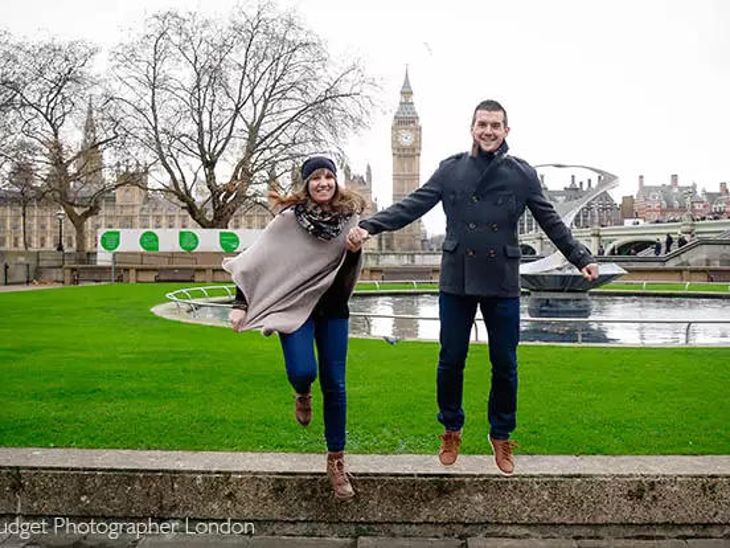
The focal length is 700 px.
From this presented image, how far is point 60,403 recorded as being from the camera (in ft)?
18.7

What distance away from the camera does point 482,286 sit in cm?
392

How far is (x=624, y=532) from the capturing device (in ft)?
12.0

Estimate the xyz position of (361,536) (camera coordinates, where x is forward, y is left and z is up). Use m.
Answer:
(3.72, 0.02, -1.39)

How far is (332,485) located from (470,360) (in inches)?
176

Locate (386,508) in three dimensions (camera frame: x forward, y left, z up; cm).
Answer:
(376, -12, -126)

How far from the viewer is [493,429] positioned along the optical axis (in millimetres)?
3939

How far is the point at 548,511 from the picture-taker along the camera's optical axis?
368cm

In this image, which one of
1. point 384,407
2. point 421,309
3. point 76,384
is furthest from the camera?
point 421,309

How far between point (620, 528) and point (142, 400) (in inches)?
150

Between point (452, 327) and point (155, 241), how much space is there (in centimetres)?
2984

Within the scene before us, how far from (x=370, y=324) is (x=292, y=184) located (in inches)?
795

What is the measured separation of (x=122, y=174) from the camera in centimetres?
3661

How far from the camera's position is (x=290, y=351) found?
382 centimetres

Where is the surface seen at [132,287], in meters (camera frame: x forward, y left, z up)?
(24.63, 8.03, -0.48)

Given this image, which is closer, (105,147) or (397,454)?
(397,454)

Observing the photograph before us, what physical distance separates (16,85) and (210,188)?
10.9 meters

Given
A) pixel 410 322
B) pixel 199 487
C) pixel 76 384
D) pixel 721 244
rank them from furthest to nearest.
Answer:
pixel 721 244
pixel 410 322
pixel 76 384
pixel 199 487

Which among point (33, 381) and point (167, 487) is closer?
point (167, 487)

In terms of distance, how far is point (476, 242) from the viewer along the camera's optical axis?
397 centimetres

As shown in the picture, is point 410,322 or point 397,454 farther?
point 410,322

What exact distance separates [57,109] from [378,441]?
39383mm

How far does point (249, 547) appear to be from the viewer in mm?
3527
